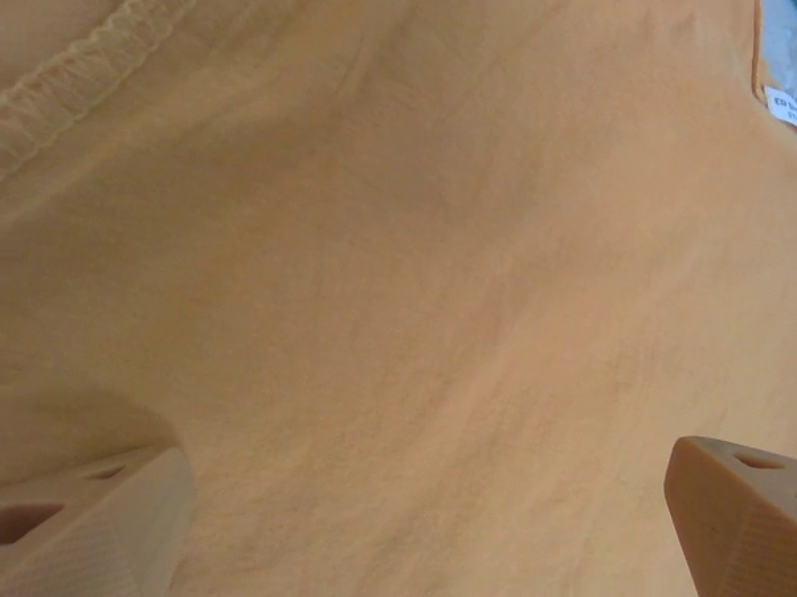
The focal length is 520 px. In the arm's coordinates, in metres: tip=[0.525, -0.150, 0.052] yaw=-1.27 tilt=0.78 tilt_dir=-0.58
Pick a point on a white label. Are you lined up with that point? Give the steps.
White label: at (795, 110)
Spot straight below the gripper: (345, 428)
Error right in the image ≈ 0.249 m
Error up in the image ≈ 0.121 m
Image right, in the arm's axes = (cos(yaw), sin(yaw)) = (cos(-1.27), sin(-1.27)) = (0.296, -0.955)
Image up, in the arm's axes = (-sin(yaw), cos(yaw)) = (0.955, 0.296)
Move = error right × image right + error up × image up = 0.249 × (0.296, -0.955) + 0.121 × (0.955, 0.296) = (0.189, -0.202) m
Goal = tip + move = (0.525, -0.150) + (0.189, -0.202) = (0.714, -0.352) m
Length of the move = √(0.189² + (-0.202)²) = 0.277 m
Lined up (within 0.02 m)? 0.277 ≥ 0.02, so no
